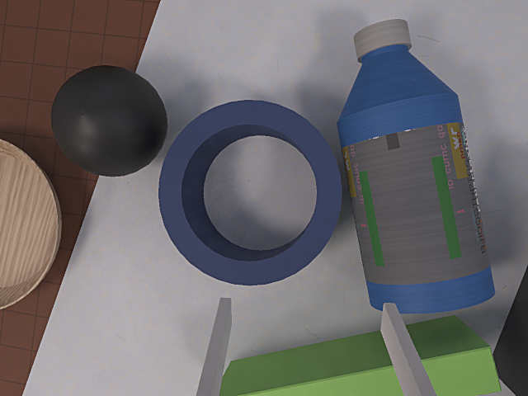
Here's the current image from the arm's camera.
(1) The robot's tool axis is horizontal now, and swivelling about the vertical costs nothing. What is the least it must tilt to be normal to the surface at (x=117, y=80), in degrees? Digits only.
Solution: 42
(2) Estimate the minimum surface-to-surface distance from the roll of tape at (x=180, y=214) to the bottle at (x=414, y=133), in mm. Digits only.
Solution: 4
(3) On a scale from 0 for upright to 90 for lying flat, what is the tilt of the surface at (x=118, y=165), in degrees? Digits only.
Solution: 26
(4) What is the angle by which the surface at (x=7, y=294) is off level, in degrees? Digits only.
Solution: 55
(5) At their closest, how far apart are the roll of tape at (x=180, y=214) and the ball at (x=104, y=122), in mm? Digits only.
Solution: 12
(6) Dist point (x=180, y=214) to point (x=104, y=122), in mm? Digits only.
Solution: 64
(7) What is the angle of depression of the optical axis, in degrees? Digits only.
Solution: 83
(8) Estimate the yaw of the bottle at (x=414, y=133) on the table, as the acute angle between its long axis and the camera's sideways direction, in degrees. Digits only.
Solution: 79
